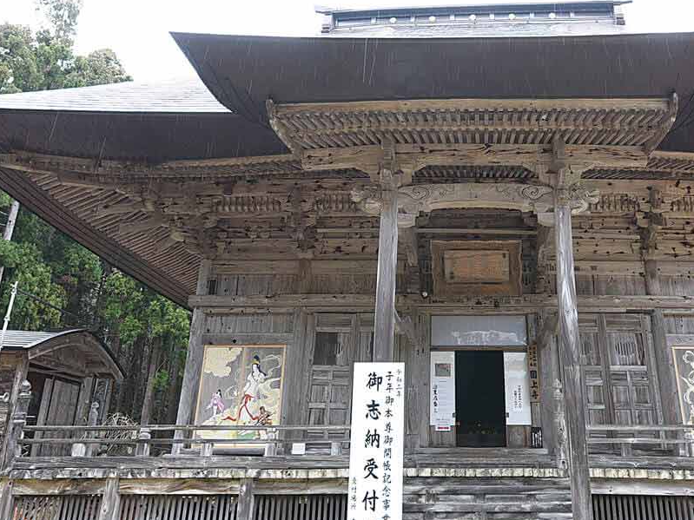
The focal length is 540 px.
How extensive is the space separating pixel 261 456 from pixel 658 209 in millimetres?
7358

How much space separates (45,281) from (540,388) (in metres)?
17.7

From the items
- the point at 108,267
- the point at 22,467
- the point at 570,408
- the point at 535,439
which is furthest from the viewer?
the point at 108,267

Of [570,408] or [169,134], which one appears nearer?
[570,408]

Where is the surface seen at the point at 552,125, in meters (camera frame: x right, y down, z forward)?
(2.37, -1.55, 6.15)

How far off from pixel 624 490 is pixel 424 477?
7.87ft

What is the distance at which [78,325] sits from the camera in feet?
73.5

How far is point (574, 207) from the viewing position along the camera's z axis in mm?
6483

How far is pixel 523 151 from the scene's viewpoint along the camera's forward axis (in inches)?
260

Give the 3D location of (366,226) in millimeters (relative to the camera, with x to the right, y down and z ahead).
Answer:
(344, -591, 9463)

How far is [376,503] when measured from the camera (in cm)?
510

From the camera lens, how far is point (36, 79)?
76.4ft

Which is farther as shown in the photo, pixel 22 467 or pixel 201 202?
pixel 201 202

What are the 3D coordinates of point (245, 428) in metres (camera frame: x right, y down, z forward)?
(-1.37, 2.29, 7.34)

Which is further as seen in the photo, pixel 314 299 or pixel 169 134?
pixel 314 299

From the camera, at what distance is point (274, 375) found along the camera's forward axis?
898 cm

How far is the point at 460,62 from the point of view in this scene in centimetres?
549

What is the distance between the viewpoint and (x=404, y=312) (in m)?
9.19

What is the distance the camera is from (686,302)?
8.55m

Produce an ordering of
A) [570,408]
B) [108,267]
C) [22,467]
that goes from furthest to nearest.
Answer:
1. [108,267]
2. [22,467]
3. [570,408]

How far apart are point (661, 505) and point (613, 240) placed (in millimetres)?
4342

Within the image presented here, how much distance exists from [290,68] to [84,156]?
4.01 meters

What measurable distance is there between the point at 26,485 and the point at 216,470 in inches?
102
